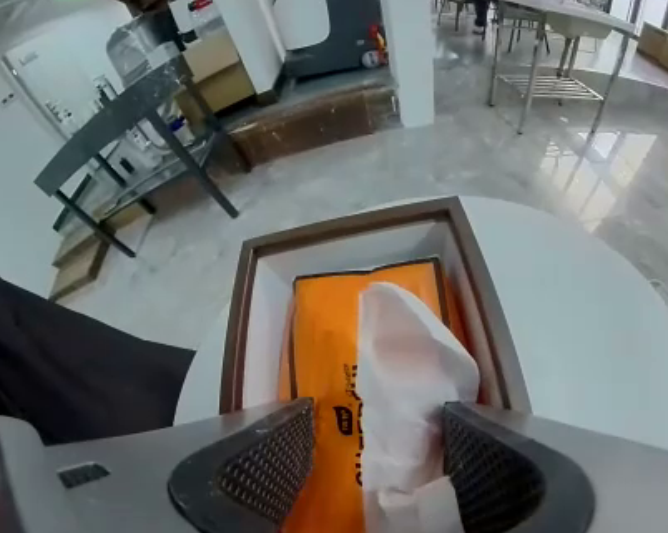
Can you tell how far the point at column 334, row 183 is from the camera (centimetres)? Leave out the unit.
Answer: 135
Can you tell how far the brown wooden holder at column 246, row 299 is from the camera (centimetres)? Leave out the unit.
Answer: 13
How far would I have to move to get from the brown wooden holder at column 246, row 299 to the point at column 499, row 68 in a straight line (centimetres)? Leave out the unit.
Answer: 205
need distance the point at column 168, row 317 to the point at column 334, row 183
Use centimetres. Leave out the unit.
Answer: 115
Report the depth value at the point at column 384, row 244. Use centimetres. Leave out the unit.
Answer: 14
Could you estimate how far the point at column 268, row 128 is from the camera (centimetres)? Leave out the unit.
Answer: 146
